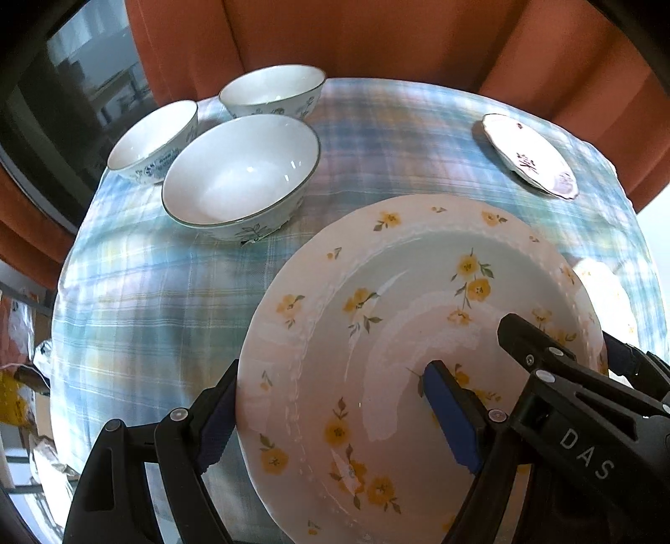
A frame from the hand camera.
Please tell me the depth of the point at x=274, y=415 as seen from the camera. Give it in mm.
Approximately 87mm.

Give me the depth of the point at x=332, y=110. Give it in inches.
11.5in or so.

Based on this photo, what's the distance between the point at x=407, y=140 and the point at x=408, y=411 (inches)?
About 11.7in apart.

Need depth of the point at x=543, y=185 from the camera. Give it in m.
Roughly 0.255m.

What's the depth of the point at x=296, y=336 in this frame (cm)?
I'd estimate 10.0cm.

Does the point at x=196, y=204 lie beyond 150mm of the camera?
yes

